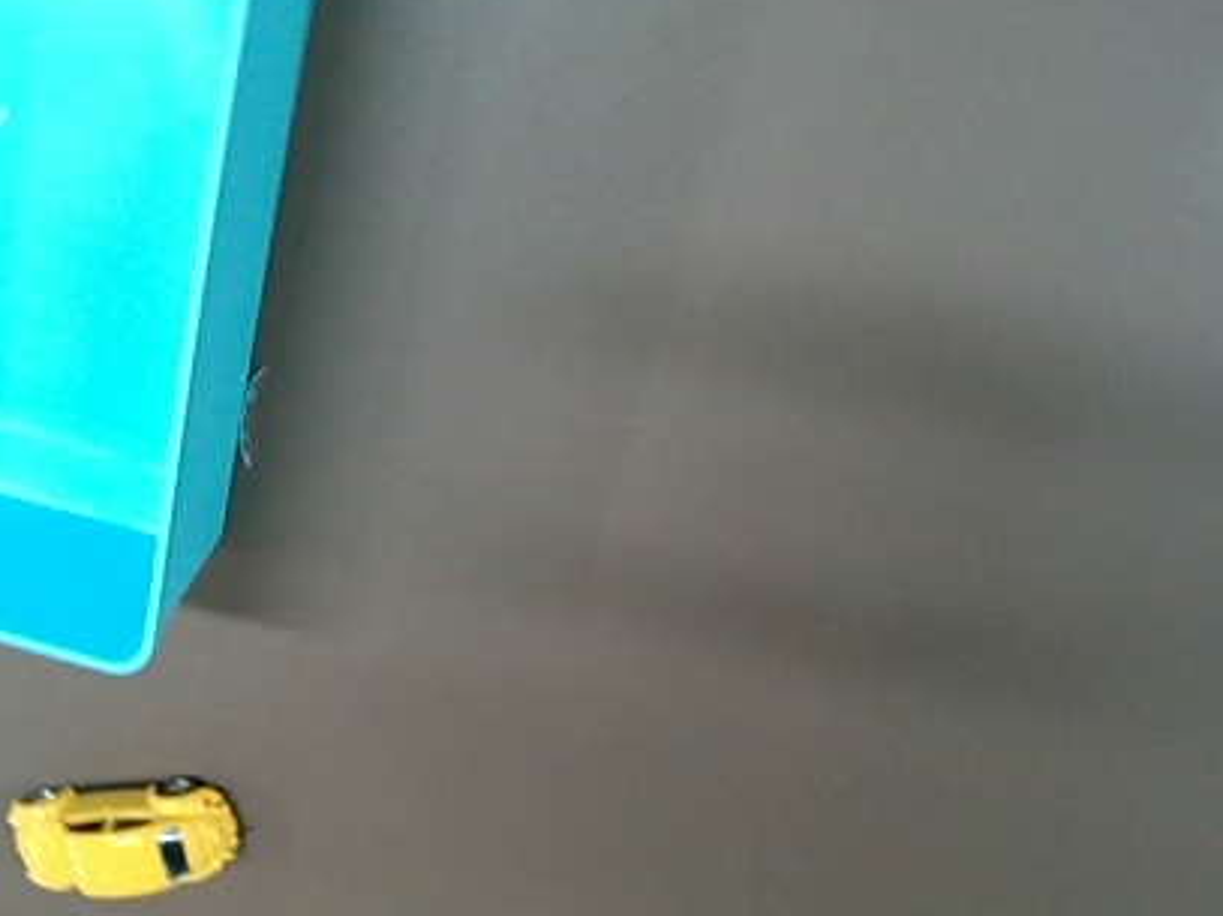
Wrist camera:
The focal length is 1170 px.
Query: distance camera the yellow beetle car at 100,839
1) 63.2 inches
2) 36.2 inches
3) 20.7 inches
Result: 3) 20.7 inches
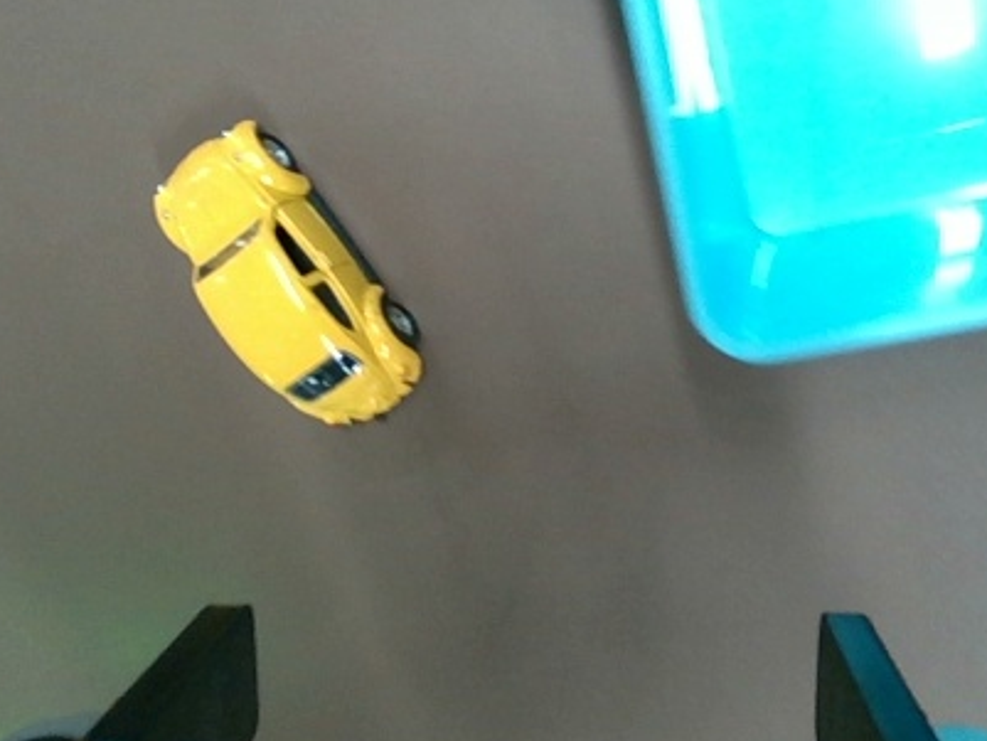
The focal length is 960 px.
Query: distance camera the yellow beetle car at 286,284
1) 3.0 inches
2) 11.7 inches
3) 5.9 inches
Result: 2) 11.7 inches
